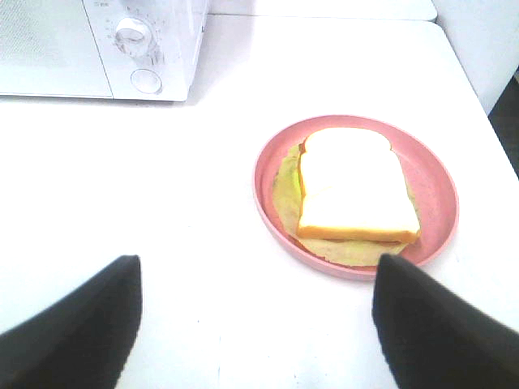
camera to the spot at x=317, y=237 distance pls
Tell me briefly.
The distance between the lens and the spot at x=317, y=237 is 37.3 cm.
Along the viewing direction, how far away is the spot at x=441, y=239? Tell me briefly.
The spot at x=441, y=239 has a depth from the camera of 39.5 cm.
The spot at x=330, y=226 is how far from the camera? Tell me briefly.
From the viewpoint of this photo, the spot at x=330, y=226 is 36.3 cm away.
